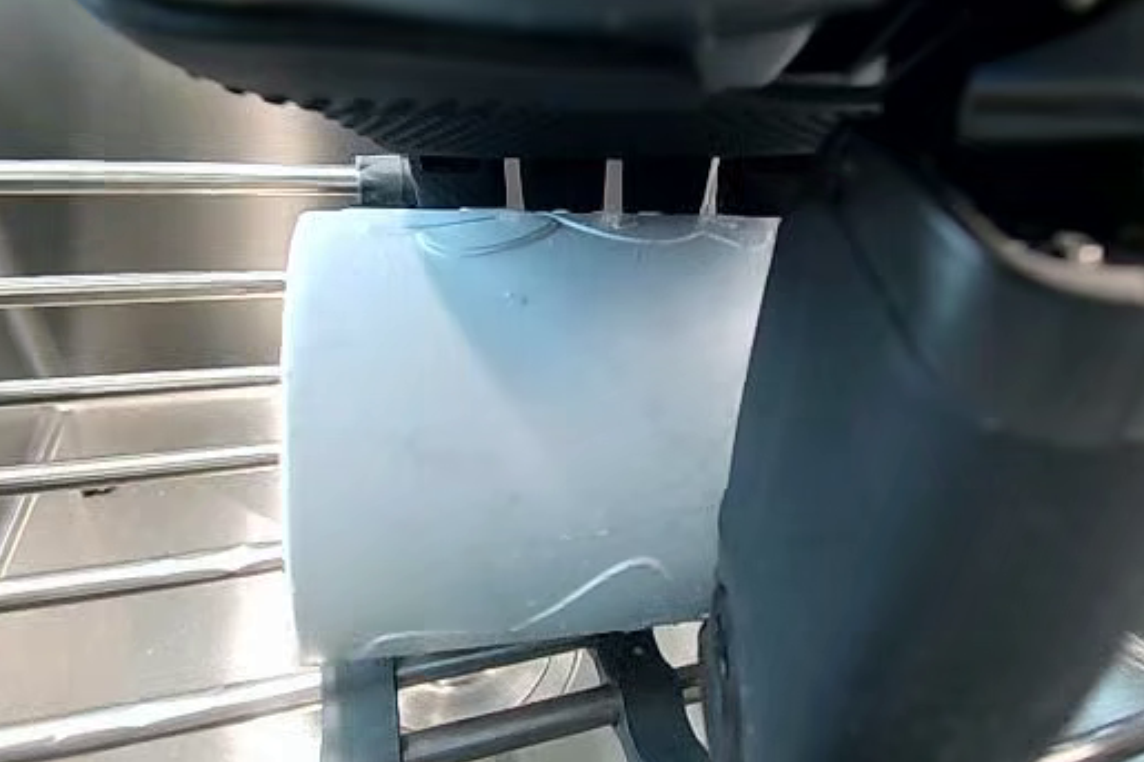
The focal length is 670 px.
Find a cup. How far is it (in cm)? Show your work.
Position in the image: (503, 443)
Edge pixels: (529, 214), (529, 643)
Size in the image = 643 - 214 = 429 px
Actual size ≈ 5.4 cm
Distance = focal length · actual size / size in the image = 670 · 5.4 / 429 = 8.4 cm
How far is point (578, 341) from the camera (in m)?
0.079
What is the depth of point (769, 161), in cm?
8.4
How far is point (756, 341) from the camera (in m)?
0.066
